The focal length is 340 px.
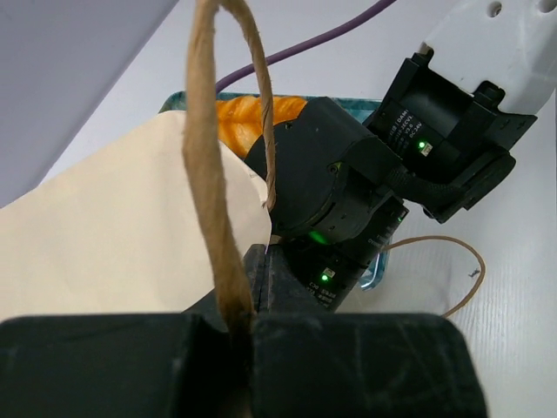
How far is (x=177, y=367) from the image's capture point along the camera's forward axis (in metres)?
0.03

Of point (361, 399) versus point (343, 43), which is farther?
point (343, 43)

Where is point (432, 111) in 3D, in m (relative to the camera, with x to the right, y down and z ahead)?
(0.085, -0.058, 0.190)

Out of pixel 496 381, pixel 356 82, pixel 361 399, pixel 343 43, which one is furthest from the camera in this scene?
pixel 343 43

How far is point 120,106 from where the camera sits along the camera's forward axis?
0.60 meters

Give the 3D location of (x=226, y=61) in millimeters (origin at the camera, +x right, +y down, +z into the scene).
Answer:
(-96, -268, 597)

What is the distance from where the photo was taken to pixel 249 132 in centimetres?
44.6

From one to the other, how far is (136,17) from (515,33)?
0.71m

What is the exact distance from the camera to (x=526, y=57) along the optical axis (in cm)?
15.6

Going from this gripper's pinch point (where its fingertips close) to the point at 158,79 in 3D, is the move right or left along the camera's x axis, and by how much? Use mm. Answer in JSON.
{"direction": "left", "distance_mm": 215}

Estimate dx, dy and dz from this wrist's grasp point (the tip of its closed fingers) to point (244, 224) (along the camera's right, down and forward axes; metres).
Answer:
(-0.012, -0.011, 0.019)

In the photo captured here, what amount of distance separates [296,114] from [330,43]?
206mm

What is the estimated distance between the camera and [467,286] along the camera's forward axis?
33.2 cm

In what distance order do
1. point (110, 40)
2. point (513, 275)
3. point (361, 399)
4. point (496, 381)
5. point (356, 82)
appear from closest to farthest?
point (361, 399) → point (496, 381) → point (513, 275) → point (356, 82) → point (110, 40)

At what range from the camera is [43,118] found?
0.54 metres

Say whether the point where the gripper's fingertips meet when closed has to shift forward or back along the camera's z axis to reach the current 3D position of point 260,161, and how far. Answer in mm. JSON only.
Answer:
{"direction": "forward", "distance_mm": 30}

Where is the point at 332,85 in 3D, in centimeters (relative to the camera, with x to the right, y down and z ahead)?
(7.8, -19.3, 51.1)

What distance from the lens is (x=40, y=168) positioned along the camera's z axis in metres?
0.55

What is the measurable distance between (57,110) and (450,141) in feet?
2.00

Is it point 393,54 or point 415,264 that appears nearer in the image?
point 415,264

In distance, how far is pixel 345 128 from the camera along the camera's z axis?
155mm

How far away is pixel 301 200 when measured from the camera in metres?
0.16

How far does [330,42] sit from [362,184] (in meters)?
0.47

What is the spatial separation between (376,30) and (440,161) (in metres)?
0.46

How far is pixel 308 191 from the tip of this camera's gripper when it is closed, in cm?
3.4

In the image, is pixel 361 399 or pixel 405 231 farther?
pixel 405 231

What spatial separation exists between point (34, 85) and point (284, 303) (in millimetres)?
616
